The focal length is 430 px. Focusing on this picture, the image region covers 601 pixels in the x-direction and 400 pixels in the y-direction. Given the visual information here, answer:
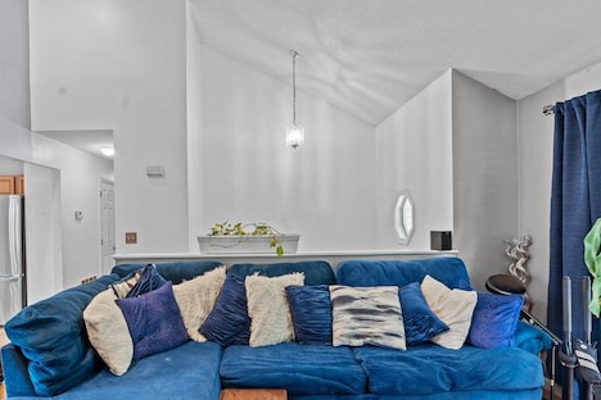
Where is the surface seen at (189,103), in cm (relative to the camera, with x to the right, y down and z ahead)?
(-117, -101, 447)

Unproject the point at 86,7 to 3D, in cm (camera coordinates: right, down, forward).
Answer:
(-215, -193, 426)

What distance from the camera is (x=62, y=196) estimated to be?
15.8ft

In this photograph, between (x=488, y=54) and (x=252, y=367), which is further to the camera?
(x=488, y=54)

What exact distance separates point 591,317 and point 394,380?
1.30 m

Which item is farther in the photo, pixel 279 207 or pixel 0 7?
pixel 279 207

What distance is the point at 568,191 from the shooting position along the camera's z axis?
9.72 feet

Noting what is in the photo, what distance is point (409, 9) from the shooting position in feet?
9.97

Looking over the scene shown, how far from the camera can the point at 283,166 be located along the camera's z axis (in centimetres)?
580

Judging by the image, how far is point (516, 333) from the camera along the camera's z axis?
104 inches

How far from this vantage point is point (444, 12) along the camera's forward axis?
293 cm

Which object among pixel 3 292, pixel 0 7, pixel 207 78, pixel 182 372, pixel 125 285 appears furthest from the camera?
pixel 207 78

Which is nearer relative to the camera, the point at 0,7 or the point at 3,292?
the point at 0,7

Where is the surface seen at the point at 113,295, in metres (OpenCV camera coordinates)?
(-1.04, 0.53, 2.29)

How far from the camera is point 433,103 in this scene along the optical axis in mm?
3951

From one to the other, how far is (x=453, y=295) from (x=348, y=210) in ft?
10.4

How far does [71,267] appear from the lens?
501cm

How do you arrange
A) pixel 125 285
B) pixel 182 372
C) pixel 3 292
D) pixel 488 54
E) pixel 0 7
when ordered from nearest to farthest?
pixel 182 372 → pixel 125 285 → pixel 488 54 → pixel 0 7 → pixel 3 292

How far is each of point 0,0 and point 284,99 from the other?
3250 millimetres

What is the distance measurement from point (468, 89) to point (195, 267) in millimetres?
2538

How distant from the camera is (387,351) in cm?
251

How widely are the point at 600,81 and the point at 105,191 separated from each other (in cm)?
582

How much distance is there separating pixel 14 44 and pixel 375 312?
4.09 metres
